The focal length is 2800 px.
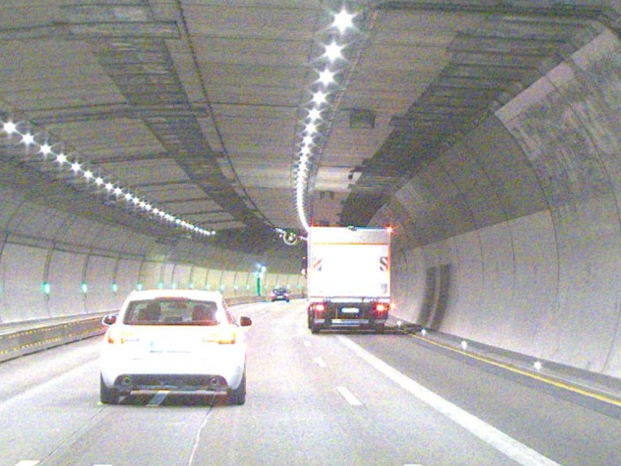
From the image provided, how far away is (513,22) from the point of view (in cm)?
3835

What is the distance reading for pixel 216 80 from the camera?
52.2 meters

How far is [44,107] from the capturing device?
2243 inches

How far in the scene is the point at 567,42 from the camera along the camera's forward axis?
4079 cm

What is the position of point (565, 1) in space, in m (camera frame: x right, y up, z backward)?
(3.21, 2.90, -35.41)

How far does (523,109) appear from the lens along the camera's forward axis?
54438mm

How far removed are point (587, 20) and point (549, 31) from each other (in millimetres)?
1675

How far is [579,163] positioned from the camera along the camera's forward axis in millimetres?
51776

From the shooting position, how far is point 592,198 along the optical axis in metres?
51.8

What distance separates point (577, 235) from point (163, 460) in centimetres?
3205

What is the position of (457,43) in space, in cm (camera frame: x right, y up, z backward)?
(223, 284, -4257)

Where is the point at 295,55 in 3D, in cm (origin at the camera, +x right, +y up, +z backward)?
(-25, 288, -4585)

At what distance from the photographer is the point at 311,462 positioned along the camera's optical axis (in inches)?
949

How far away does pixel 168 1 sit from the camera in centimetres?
3718
